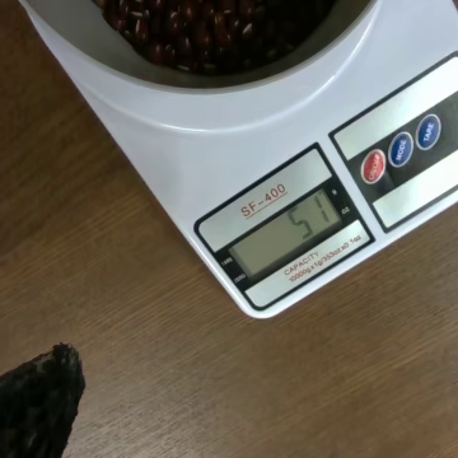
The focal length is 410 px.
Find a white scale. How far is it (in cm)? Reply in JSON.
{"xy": [300, 163], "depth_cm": 18.6}
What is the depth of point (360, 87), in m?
0.178
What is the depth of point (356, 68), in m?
0.176
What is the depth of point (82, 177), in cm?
20.5
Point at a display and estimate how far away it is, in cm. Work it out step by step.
Position in the image: (309, 218)
Edges: (239, 263), (332, 204)
Size in the image = sqrt((332 - 239)^2 + (263 - 204)^2) = 110 px
Real size ≈ 5.2 cm
Depth = focal length * real size / size in the image = 410 * 5.2 / 110 = 19.4 cm
